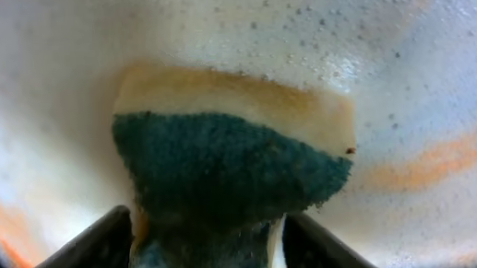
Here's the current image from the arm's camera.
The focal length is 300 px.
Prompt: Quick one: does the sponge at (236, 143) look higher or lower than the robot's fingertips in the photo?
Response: Higher.

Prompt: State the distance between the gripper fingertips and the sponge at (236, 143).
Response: 0.037 m.

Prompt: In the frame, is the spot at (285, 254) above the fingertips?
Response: No.

